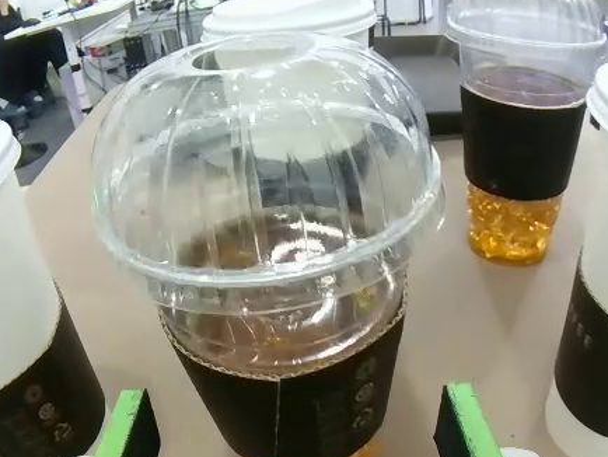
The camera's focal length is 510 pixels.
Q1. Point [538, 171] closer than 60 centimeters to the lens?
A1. Yes

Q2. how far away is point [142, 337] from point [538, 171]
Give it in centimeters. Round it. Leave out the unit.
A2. 25

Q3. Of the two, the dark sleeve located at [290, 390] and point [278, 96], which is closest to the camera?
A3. point [278, 96]

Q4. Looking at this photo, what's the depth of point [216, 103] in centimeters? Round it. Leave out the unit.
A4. 10

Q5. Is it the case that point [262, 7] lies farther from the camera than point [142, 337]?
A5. No

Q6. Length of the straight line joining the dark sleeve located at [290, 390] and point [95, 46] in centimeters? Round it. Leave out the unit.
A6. 266

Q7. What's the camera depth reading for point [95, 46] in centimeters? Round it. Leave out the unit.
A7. 235

